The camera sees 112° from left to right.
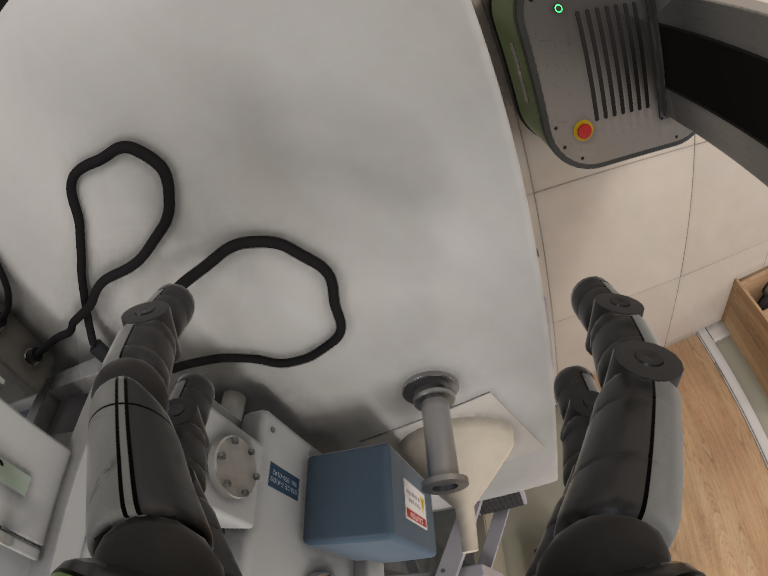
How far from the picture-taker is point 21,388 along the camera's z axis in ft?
0.950

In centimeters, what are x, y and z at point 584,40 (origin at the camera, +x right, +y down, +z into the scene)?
(36.8, -45.4, 55.6)

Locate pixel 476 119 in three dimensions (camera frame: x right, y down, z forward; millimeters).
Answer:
(52, -94, 202)

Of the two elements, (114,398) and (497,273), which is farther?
(497,273)

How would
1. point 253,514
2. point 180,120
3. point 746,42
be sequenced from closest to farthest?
1. point 180,120
2. point 253,514
3. point 746,42

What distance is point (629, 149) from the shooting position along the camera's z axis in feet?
2.303

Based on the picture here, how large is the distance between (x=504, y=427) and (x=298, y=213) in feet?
1.100

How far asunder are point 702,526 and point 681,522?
10.0cm

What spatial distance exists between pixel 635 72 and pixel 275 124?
758 mm

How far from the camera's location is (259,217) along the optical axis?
0.786 ft

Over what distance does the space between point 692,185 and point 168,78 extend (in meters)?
1.465

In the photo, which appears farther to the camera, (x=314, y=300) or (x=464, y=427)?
(x=464, y=427)

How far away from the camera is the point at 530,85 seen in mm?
651

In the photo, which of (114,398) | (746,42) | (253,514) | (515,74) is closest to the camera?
(114,398)

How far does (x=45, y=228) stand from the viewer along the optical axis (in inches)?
9.00

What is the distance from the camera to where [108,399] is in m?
0.060

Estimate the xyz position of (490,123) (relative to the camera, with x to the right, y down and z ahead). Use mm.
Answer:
(60, -93, 203)

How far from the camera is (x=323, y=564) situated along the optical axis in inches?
11.73

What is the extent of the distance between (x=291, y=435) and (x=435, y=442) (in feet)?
0.431

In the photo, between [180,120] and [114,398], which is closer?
[114,398]

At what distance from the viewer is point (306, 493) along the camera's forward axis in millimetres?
317

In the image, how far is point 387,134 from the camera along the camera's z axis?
0.207 meters

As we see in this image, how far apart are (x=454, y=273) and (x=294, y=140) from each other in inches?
5.60
